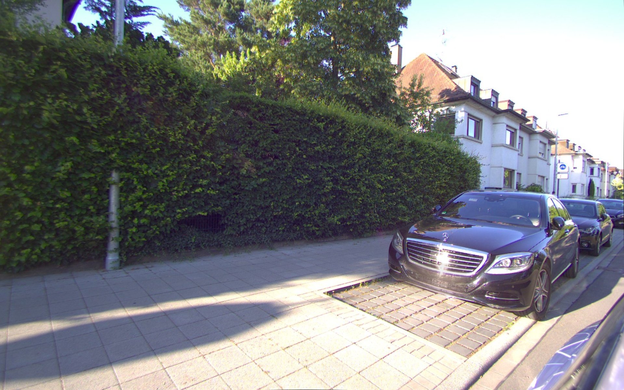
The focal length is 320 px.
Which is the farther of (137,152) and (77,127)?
(137,152)

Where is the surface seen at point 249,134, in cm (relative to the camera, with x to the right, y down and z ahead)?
(-109, -103, 606)

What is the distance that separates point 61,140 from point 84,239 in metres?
1.29

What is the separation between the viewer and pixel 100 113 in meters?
4.51

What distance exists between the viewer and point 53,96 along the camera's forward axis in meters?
4.06

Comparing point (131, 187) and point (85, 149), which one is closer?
point (85, 149)

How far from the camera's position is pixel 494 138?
23013 mm

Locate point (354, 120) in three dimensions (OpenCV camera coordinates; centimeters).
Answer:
(110, -163, 767)

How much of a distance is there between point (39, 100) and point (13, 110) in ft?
0.92

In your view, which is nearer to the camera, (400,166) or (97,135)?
(97,135)

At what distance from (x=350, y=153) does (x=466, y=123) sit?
607 inches

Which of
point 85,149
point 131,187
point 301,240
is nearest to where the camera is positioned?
point 85,149

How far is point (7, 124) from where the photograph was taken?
383 cm

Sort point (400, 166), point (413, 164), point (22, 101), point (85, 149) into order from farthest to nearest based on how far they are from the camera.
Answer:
point (413, 164) → point (400, 166) → point (85, 149) → point (22, 101)

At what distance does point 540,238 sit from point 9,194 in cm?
653

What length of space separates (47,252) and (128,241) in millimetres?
943

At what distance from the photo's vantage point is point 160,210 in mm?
5089

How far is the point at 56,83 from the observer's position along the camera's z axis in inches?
160

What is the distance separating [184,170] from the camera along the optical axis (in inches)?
206

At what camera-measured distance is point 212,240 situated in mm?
5854

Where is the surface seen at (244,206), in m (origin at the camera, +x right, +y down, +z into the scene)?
(-1.21, 0.28, 6.14)

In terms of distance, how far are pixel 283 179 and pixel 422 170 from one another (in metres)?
5.40

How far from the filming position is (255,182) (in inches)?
238
